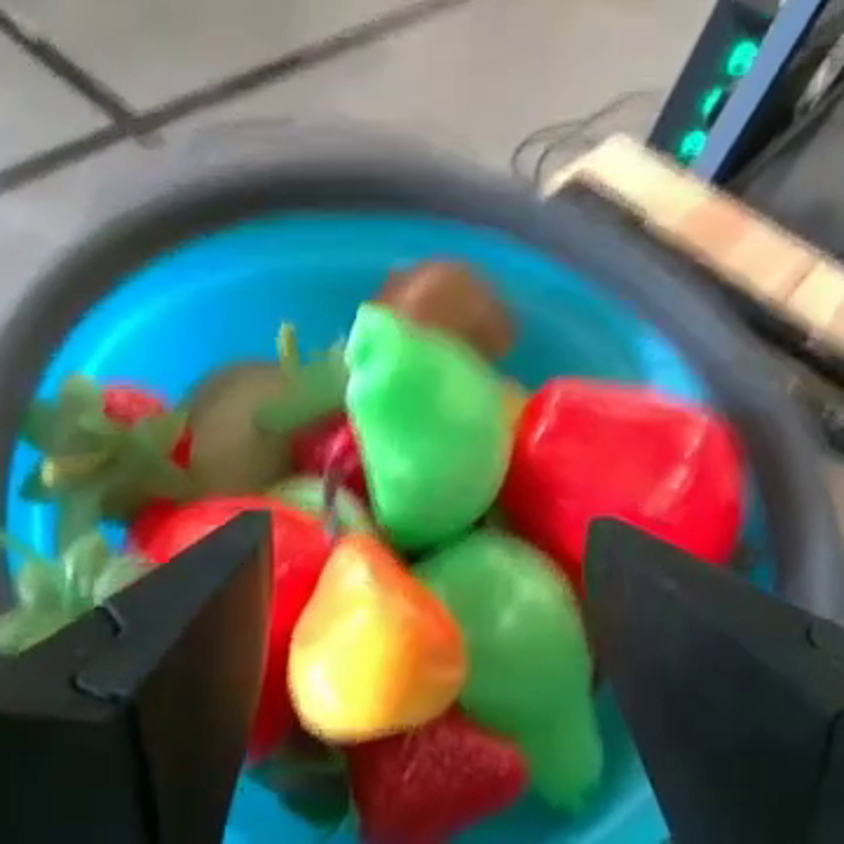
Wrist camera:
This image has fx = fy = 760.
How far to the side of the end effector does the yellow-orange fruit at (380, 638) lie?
left 0.7 centimetres

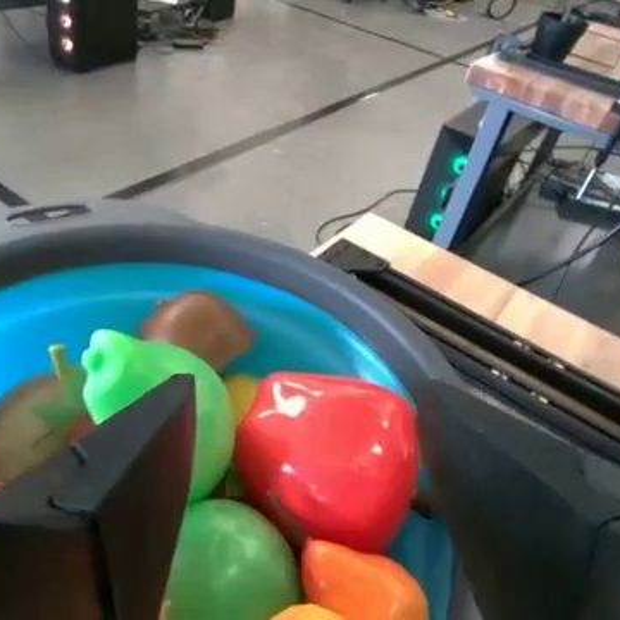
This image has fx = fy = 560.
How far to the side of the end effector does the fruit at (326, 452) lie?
right 0.9 centimetres

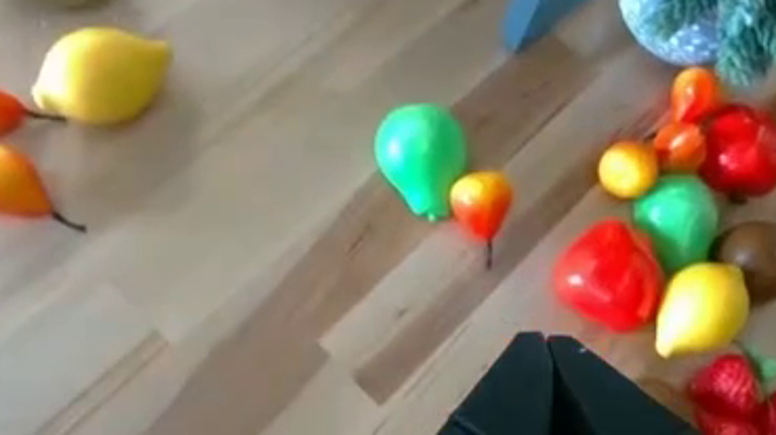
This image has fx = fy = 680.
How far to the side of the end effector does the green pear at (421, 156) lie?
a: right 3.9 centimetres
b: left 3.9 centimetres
b

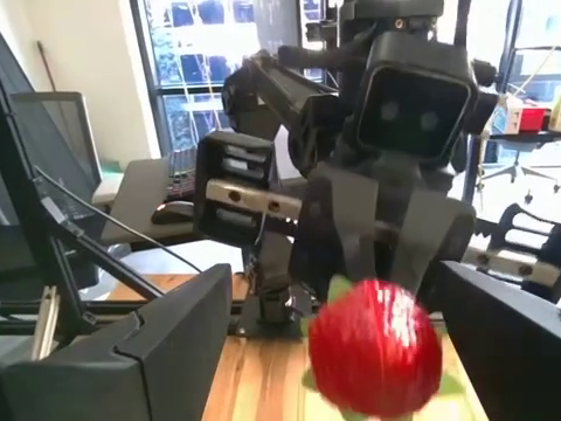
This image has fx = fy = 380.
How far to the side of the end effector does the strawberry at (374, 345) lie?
right 0.5 centimetres

